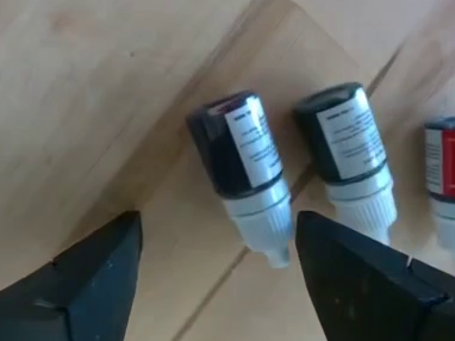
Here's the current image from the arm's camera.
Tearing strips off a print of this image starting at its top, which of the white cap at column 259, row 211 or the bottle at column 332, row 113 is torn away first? the bottle
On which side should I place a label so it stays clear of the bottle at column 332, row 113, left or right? left
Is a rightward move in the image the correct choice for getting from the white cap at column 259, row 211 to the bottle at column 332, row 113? yes
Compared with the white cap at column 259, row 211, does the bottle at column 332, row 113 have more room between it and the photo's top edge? no
